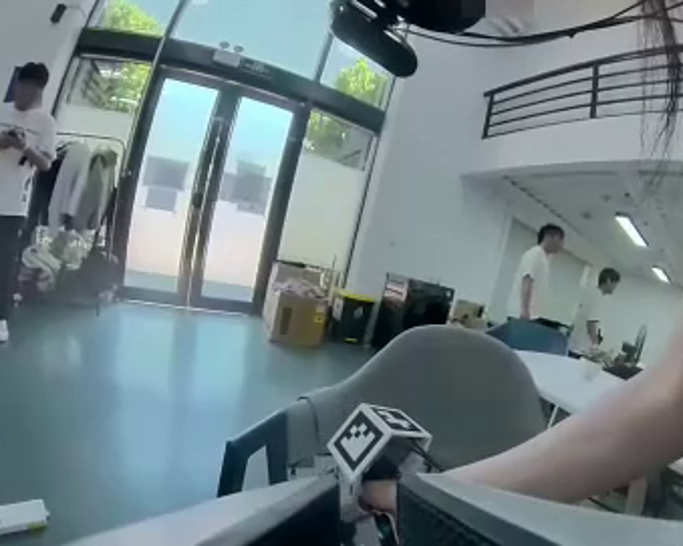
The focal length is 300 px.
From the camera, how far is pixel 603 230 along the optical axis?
13.634 ft

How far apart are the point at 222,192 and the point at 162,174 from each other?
2.082 ft

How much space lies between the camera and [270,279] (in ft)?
10.081

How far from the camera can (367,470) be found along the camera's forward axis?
0.257 m

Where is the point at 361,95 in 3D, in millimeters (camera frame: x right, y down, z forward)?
(219, -2146, 3515)

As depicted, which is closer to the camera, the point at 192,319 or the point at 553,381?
the point at 553,381

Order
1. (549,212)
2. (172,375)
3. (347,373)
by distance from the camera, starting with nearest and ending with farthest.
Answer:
(172,375) < (347,373) < (549,212)

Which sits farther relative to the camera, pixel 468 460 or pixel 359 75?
pixel 359 75

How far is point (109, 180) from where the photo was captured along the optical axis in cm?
236.4

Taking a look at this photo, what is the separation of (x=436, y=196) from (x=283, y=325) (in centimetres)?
248.1

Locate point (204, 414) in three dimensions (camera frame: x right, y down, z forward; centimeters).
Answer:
(-70.5, 68.9, 136.0)

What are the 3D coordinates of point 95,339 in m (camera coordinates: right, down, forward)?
(-1.727, 0.396, 1.789)

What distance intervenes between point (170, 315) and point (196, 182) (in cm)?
134.9

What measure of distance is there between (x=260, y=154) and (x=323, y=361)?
223.9 cm

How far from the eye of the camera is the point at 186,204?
9.711 feet

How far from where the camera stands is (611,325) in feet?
16.111

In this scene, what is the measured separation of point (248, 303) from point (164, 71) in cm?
258.6

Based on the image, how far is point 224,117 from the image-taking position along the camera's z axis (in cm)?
298.9

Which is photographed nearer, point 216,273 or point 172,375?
point 172,375

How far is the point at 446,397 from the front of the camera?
1.639 ft

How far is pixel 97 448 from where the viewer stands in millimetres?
888

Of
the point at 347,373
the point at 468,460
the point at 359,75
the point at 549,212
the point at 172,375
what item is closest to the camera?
the point at 468,460

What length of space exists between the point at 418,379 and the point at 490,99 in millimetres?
4546
